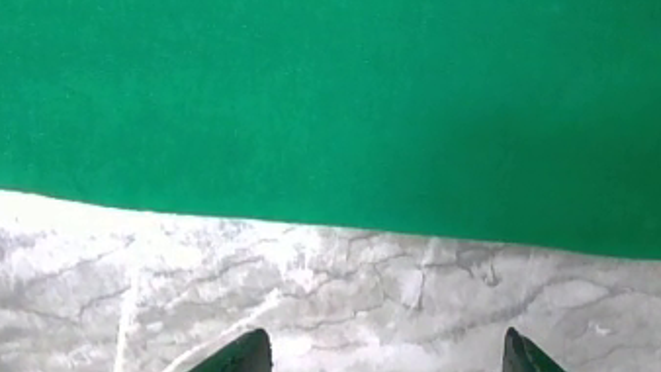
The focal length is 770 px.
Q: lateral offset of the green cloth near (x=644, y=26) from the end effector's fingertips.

Right by 5.7 centimetres.

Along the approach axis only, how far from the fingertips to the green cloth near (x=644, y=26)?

7.0 centimetres.

